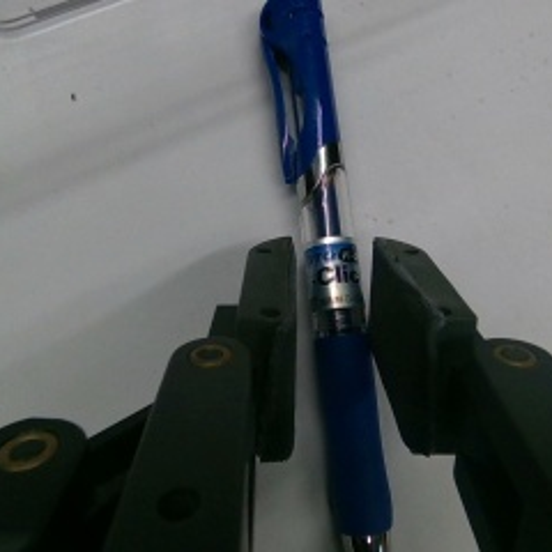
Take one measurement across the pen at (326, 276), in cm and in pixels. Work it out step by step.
Actual size ≈ 1.0 cm
Endpoints: (307, 279), (360, 271)
Size in the image = sqrt((360 - 307)^2 + (279 - 271)^2) = 54 px
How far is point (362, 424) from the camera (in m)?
0.090
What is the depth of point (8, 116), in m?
0.110
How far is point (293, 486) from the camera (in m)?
0.102
